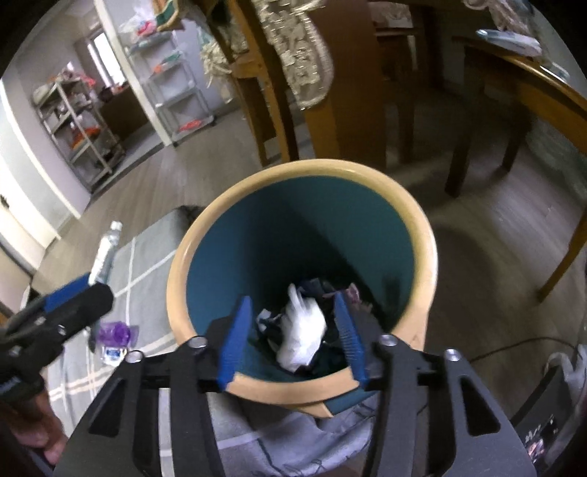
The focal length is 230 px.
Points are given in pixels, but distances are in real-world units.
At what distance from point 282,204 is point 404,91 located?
471 mm

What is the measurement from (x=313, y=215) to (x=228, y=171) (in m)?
0.648

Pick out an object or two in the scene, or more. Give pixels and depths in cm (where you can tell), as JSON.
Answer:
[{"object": "purple wrapper", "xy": [116, 334], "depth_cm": 19.9}, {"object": "plastic bottle", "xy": [106, 253]}, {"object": "white crumpled wad", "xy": [305, 334]}]

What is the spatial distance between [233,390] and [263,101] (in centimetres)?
85.5

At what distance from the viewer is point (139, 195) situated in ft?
3.331

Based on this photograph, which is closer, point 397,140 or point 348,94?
point 348,94

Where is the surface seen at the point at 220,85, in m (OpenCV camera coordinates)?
(-0.310, -0.657, 0.743)

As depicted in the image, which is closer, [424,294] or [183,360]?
[183,360]

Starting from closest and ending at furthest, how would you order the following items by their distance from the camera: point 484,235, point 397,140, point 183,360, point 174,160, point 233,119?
point 183,360, point 484,235, point 397,140, point 174,160, point 233,119

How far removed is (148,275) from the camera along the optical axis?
10.70 inches

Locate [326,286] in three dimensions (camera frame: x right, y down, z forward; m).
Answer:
(0.055, 0.074, 0.381)

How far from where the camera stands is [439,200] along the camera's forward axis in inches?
19.76

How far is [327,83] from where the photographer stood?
0.218m

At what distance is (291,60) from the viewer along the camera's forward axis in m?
0.230

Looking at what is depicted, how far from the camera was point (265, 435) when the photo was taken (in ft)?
0.466

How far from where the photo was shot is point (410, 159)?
60.7 cm

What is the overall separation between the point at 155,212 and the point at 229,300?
773 millimetres

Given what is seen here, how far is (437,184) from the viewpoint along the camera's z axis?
0.536 metres
